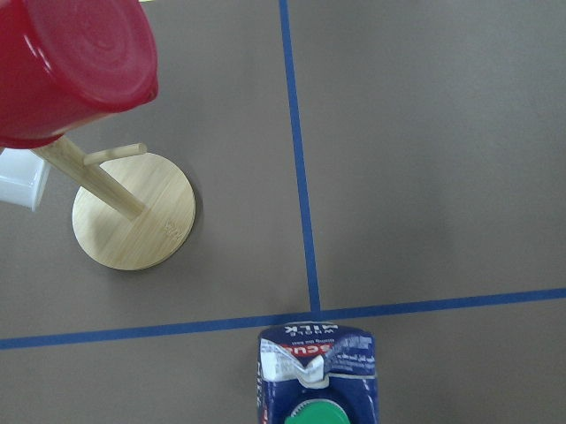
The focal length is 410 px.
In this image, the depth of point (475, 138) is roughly 465 millimeters.
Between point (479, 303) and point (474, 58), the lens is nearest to point (479, 303).
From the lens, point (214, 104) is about 477 millimeters away.
